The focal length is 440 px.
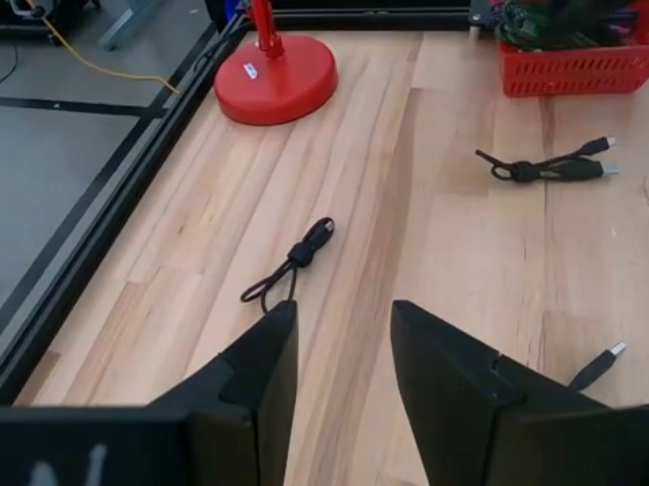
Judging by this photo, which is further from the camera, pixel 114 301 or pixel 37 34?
pixel 37 34

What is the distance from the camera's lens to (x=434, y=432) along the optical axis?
0.080m

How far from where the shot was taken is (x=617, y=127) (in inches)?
16.68

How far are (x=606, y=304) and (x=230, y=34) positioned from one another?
534 mm

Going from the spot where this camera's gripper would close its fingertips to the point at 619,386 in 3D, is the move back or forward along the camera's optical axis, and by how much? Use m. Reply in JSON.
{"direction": "forward", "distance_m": 0.182}

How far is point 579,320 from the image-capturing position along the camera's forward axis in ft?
1.050

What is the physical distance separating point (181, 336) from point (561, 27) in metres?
0.432

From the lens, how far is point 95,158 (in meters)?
1.865

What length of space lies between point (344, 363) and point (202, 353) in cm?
11.3

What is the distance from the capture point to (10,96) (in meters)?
2.260

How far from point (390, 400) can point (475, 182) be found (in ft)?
0.705

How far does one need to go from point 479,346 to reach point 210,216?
37.6cm

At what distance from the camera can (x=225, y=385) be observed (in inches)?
2.48

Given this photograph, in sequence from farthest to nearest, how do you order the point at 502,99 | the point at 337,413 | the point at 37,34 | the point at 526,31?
the point at 37,34 → the point at 502,99 → the point at 526,31 → the point at 337,413

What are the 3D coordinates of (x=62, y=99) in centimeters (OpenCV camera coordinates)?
(-134.0, -73.7, 217.9)

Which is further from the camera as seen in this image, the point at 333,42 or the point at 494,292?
the point at 333,42

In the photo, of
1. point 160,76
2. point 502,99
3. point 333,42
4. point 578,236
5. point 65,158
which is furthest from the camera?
point 160,76

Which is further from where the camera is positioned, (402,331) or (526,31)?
(526,31)

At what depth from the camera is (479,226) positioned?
0.379m

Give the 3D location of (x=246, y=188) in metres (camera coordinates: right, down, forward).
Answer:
(-0.079, -0.055, 0.442)

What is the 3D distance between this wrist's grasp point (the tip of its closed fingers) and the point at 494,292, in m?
0.264

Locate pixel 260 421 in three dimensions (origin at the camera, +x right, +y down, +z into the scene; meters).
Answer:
(-0.009, 0.025, 0.060)

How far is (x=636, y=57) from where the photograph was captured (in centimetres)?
40.7

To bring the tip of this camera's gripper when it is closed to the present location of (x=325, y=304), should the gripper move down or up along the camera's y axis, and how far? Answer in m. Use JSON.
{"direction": "down", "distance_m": 0.030}

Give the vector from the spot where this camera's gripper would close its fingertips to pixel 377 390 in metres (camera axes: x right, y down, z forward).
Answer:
(0.031, 0.085, 0.200)

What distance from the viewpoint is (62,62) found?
238.8cm

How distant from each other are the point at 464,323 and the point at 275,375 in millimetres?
286
